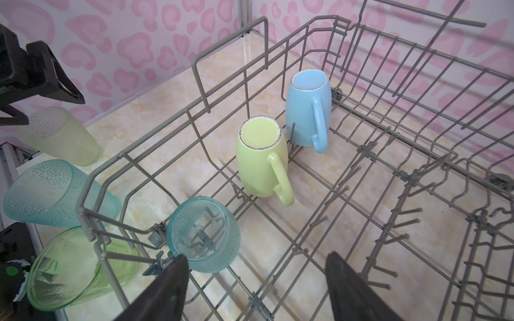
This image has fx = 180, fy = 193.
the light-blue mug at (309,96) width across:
73 mm
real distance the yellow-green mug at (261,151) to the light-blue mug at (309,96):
120 mm
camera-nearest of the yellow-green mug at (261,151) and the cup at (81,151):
the yellow-green mug
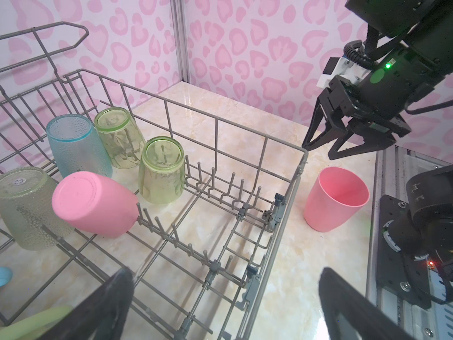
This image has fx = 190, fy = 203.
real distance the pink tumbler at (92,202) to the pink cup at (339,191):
399 mm
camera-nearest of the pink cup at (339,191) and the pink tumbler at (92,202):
the pink tumbler
